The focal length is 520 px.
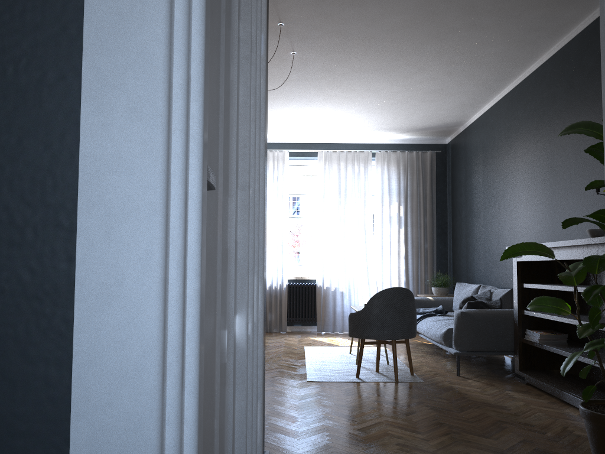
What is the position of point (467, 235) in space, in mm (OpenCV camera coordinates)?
(2288, 3, 7257)

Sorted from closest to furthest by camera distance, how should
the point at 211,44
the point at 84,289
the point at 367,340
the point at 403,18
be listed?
the point at 84,289 → the point at 211,44 → the point at 403,18 → the point at 367,340

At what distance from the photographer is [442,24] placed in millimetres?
4366

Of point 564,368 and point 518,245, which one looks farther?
point 518,245

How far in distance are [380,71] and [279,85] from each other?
115 cm

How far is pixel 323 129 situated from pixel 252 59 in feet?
20.7

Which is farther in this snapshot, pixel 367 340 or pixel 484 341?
pixel 367 340

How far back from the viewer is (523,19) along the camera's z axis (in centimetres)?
427

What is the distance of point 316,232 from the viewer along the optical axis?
802 cm

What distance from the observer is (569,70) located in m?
4.55

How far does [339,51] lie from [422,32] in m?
0.79

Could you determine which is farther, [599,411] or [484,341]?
[484,341]

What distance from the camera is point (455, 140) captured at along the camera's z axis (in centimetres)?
783

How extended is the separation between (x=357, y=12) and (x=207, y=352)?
3726 millimetres

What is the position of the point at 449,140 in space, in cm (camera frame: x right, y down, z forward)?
(229, -146, 812)

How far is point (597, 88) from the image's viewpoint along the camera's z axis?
4.11m

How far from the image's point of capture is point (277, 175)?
26.3 feet

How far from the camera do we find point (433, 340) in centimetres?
547

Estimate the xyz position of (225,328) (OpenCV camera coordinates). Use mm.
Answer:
(-192, 235, 1316)

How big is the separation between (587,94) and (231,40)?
3.86 m

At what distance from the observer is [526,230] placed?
539 centimetres

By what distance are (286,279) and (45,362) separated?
7.50 metres

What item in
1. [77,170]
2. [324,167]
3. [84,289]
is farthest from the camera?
[324,167]
